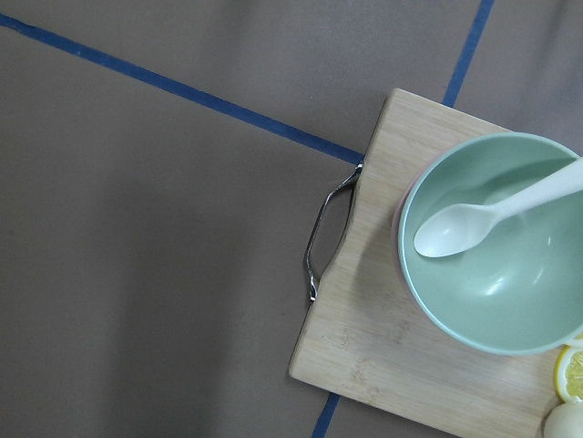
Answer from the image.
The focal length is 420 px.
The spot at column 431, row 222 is 4.0 centimeters above the table.
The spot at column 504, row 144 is 7.3 centimeters above the table.
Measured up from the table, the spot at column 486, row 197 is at 2.8 centimeters.
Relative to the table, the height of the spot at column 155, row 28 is 0.0 centimeters.
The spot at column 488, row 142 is 7.7 centimeters above the table.
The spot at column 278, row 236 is 0.0 centimeters above the table.
